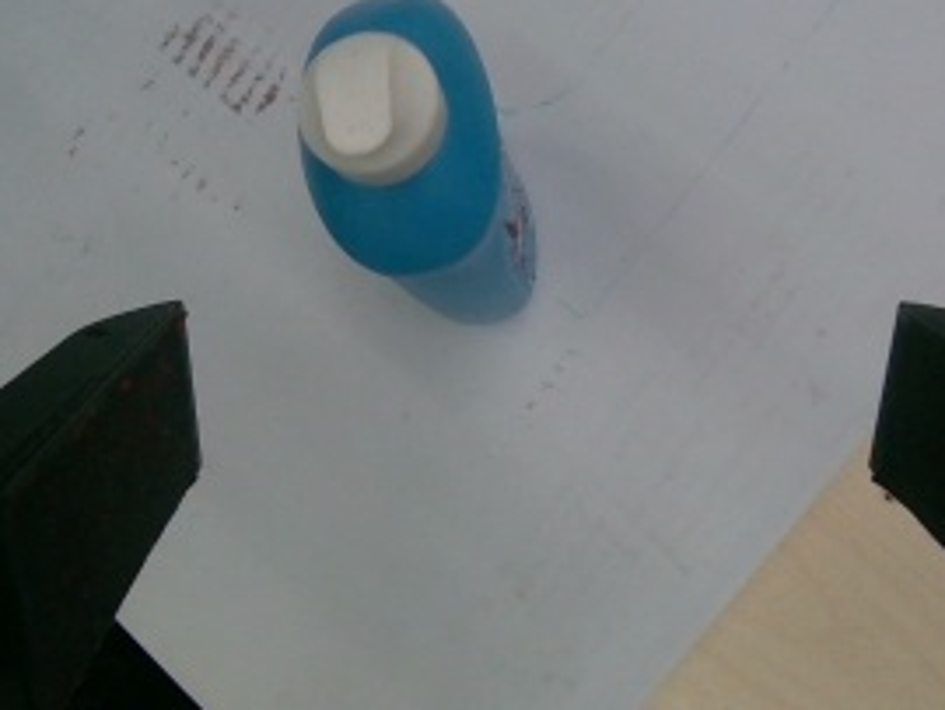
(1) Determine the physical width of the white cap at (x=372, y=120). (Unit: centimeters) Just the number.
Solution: 3.1
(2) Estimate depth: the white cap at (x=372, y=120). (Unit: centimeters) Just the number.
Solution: 16.0
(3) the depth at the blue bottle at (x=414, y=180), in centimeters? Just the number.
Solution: 17.8
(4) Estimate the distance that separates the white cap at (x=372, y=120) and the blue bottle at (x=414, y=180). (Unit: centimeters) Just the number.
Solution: 2.2
